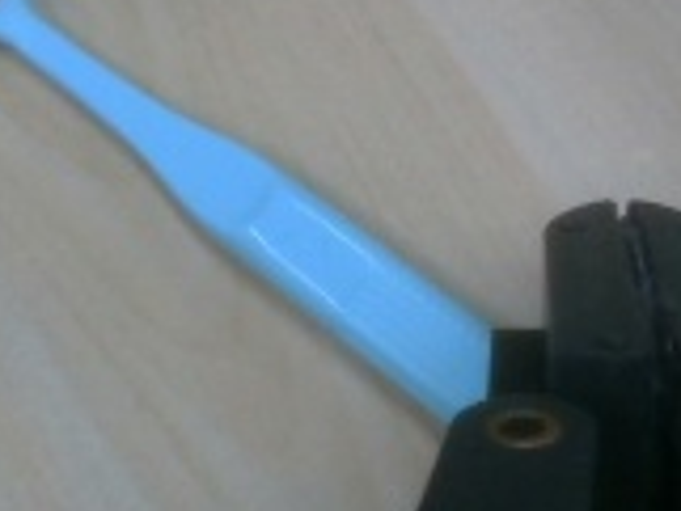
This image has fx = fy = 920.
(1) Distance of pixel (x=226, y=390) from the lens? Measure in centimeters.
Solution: roughly 12.4 cm
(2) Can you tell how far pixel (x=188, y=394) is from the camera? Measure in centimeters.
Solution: roughly 12.5 cm
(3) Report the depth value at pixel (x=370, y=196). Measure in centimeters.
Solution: roughly 12.9 cm
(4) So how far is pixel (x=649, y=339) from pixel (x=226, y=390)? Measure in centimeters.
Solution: roughly 6.4 cm
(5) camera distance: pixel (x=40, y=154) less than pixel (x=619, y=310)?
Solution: nope
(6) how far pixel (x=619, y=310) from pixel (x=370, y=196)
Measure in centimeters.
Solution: roughly 5.6 cm
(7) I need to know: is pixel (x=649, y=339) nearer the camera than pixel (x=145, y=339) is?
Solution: yep
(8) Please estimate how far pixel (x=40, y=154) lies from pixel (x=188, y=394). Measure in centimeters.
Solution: roughly 4.4 cm
